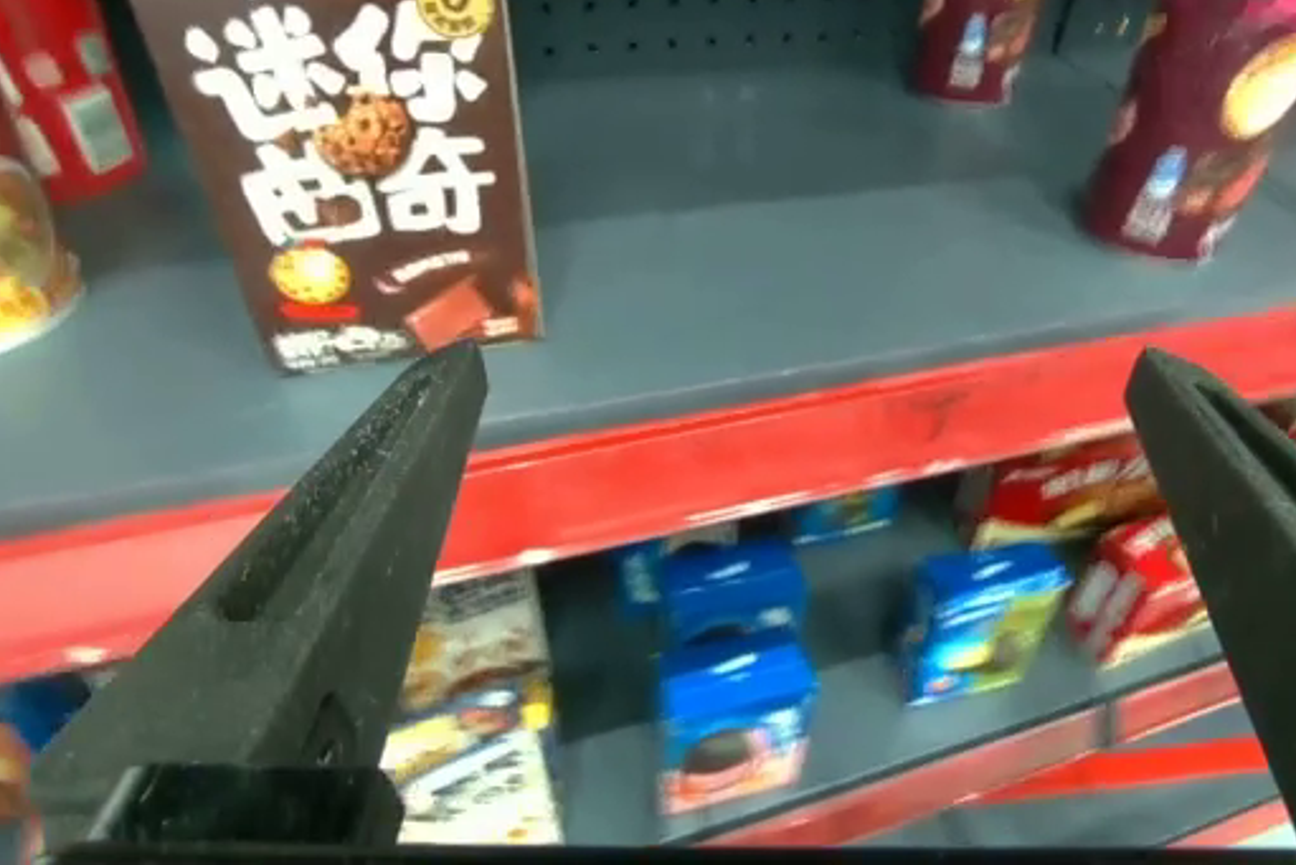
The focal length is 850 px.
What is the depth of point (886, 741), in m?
0.626
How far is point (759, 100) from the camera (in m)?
0.491
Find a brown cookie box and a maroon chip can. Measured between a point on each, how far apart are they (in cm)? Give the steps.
Brown cookie box: at (363, 140), depth ≈ 24.1 cm
Maroon chip can: at (1211, 128), depth ≈ 34.2 cm
Difference in the image plane ≈ 29.8 cm
Depth difference = 34.2 - 24.1 = 10.1 cm
Total distance = sqrt(difference in the image plane^2 + depth difference^2) = sqrt(29.8^2 + 10.1^2) = 31.5 cm
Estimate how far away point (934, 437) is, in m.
0.327
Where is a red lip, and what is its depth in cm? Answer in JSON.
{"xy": [767, 435], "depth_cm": 30.0}
